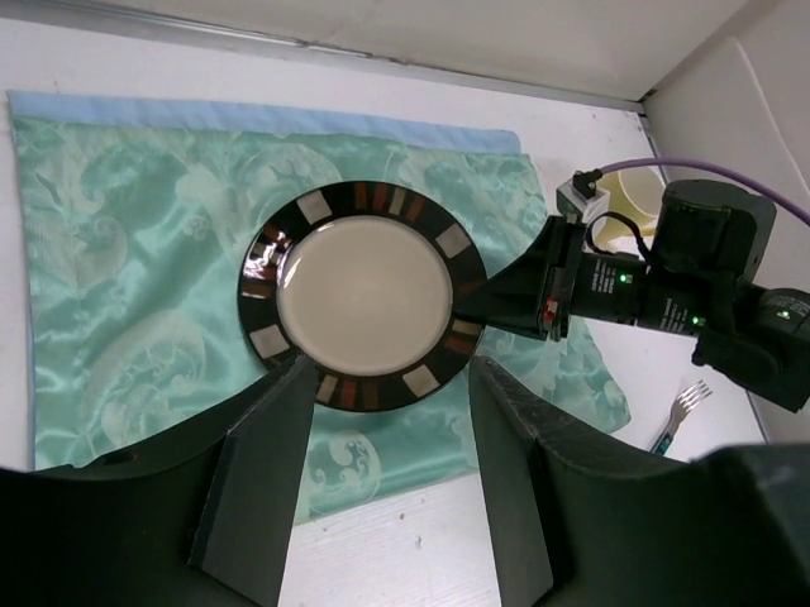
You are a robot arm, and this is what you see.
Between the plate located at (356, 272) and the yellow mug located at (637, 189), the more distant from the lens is the yellow mug.
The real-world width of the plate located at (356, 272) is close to 0.192 m.
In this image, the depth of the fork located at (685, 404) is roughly 0.637 m.
